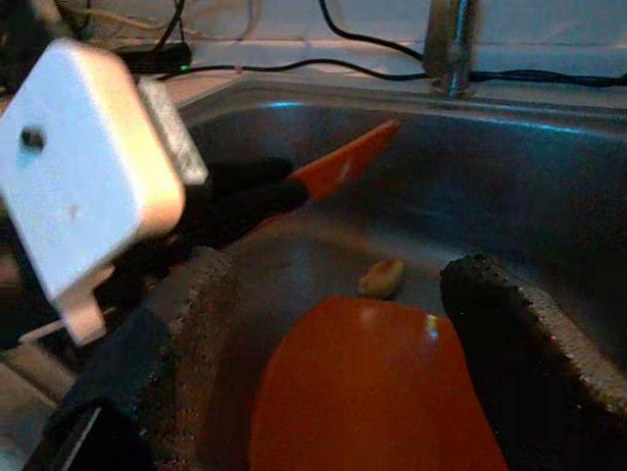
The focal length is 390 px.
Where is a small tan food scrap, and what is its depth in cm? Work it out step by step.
Position in the image: (379, 284)
Edge pixels: (360, 279), (401, 279)
Size in the image = 401 - 360 = 41 px
Physical size ≈ 4.6 cm
Depth = focal length * physical size / size in the image = 390 * 4.6 / 41 = 43.8 cm
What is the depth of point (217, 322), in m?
0.088
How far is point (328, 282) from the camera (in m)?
0.458
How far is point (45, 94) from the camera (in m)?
0.087
